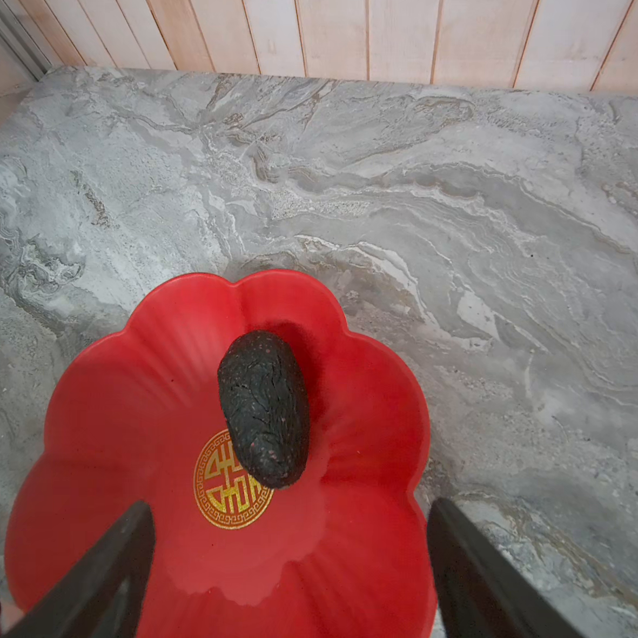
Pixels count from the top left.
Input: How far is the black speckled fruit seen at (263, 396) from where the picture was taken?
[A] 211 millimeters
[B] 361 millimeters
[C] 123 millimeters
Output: [A]
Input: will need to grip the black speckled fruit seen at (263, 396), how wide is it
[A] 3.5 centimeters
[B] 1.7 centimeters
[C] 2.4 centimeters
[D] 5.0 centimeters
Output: [D]
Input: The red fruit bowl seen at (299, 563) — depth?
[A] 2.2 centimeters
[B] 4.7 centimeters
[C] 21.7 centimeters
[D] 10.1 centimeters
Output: [C]
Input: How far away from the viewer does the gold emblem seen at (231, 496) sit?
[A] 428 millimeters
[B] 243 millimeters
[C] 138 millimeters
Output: [B]
